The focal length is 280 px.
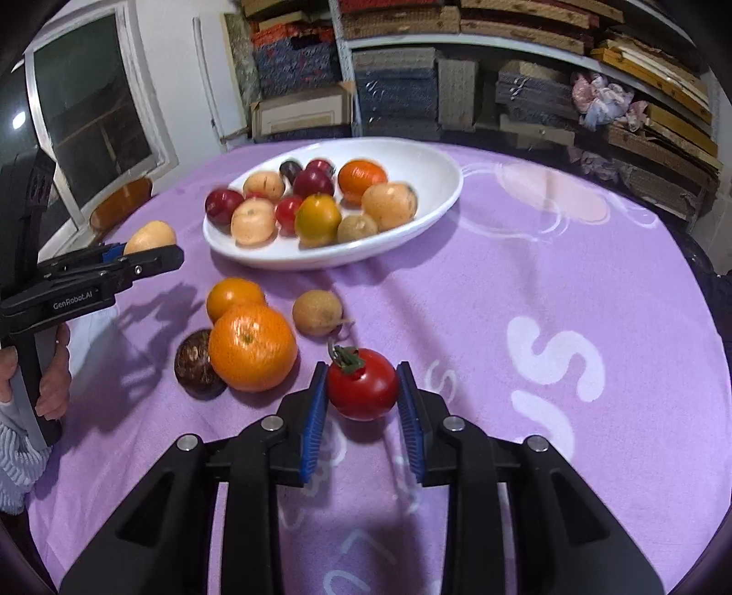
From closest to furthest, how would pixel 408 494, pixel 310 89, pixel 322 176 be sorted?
1. pixel 408 494
2. pixel 322 176
3. pixel 310 89

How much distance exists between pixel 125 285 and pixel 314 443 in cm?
15.5

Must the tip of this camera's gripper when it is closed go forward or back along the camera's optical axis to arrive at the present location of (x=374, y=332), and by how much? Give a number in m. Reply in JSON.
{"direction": "forward", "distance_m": 0.033}

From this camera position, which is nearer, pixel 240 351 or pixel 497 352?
pixel 240 351

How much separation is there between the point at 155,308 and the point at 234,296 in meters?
0.127

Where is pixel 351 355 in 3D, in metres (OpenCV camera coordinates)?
(-0.004, 0.020, 0.102)

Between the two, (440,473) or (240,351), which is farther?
(240,351)

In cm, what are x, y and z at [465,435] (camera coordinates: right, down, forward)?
(3.0, 3.8, 6.9)

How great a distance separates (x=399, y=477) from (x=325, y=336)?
92mm

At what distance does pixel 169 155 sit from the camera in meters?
1.064

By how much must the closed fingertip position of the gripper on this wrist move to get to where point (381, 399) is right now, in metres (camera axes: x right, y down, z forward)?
(0.006, 0.000, -0.030)

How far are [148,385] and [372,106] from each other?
142.5cm

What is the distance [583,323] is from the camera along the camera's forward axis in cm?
14.5

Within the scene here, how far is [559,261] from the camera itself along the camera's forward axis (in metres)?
0.186

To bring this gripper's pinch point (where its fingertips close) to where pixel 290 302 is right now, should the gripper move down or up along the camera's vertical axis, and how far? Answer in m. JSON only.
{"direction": "up", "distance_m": 0.035}

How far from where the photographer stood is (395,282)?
18.9 cm

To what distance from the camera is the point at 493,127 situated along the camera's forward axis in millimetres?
975

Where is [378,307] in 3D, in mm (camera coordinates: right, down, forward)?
(10, 4, 177)

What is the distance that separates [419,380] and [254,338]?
85 millimetres

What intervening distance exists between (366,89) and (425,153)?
1.173m

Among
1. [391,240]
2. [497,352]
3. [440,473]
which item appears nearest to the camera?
[440,473]

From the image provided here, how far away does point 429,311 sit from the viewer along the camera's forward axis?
17.0cm

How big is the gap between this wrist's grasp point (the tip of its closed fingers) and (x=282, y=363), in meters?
0.040

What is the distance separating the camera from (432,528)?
0.287 feet

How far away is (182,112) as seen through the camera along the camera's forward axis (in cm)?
97.7

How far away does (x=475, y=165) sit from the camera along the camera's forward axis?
314 mm

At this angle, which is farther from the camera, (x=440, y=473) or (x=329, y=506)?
(x=329, y=506)
